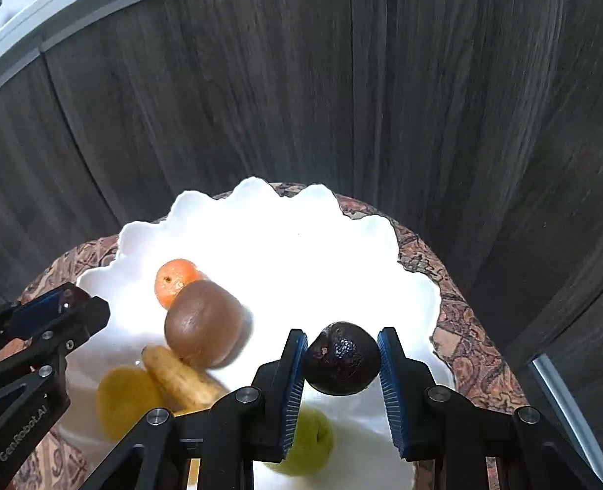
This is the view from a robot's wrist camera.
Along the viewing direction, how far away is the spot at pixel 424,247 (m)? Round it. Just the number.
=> 0.28
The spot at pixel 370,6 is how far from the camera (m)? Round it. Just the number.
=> 0.30
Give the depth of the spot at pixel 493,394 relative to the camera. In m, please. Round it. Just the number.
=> 0.17
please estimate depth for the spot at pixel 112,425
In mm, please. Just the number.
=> 146
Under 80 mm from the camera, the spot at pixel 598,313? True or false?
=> False.
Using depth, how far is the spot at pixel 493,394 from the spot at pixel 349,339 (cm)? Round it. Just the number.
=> 16
